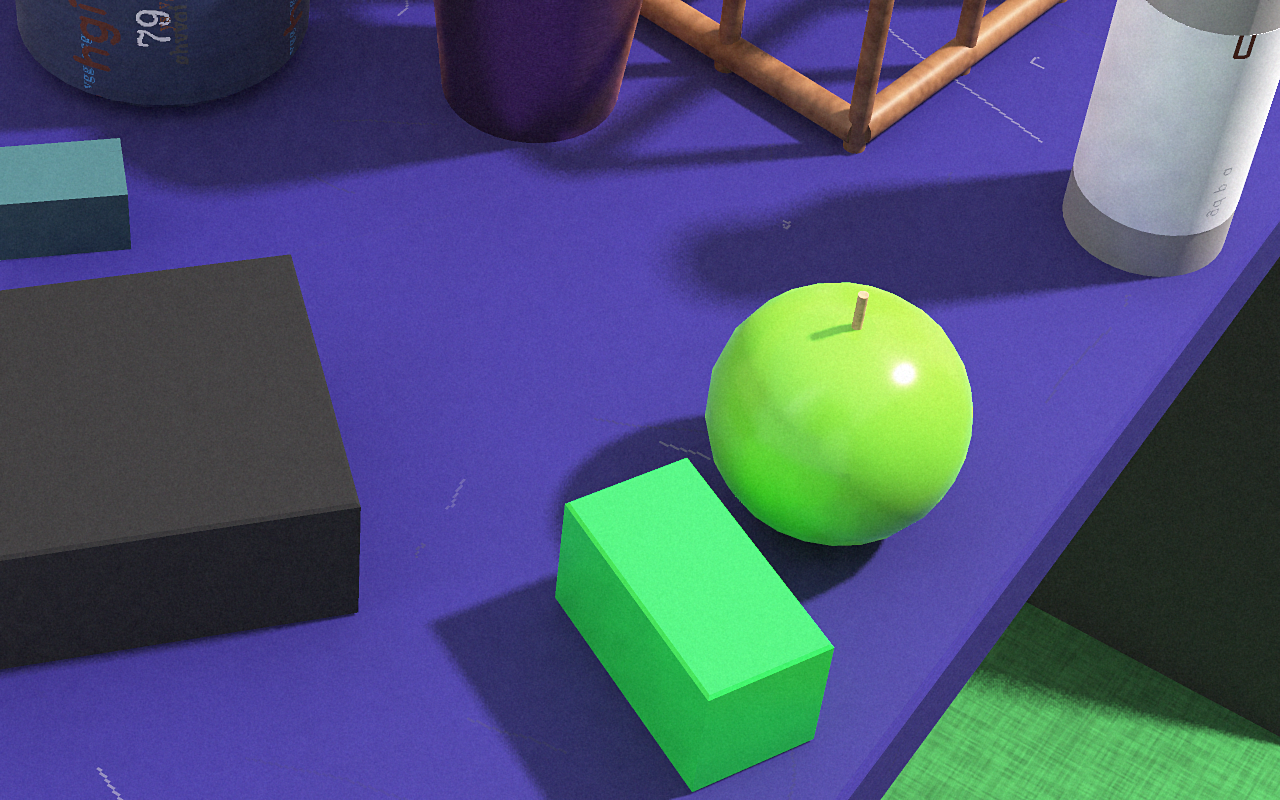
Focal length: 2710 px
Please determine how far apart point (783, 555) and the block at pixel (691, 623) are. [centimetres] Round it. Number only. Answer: 7
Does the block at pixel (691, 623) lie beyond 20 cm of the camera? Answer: yes
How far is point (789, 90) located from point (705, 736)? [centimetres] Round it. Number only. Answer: 23
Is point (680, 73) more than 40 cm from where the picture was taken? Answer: yes
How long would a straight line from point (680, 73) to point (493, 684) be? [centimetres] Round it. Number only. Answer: 22
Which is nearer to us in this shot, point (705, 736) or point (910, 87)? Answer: point (705, 736)
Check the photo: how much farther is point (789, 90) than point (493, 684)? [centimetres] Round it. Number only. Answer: 14
